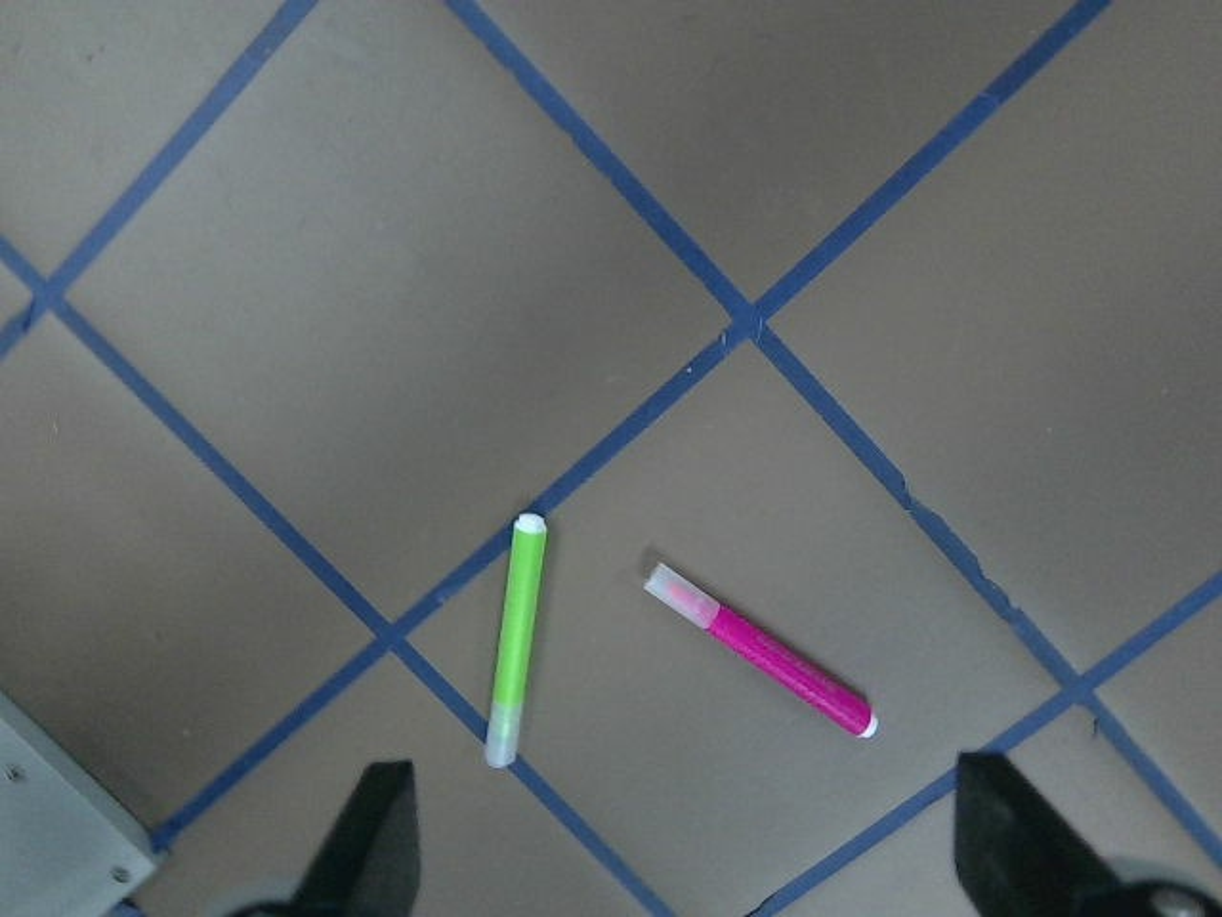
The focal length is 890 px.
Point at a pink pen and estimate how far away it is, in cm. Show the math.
Pixel: (795, 673)
Edges: (653, 574), (875, 729)
Size in pixels = √((875 - 653)² + (729 - 574)²) = 271 px
True size ≈ 13.0 cm
Depth = focal length × true size / size in pixels = 890 × 13.0 / 271 = 42.7 cm
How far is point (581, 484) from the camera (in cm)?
42.1
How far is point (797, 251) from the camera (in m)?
0.391
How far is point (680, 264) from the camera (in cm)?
39.7
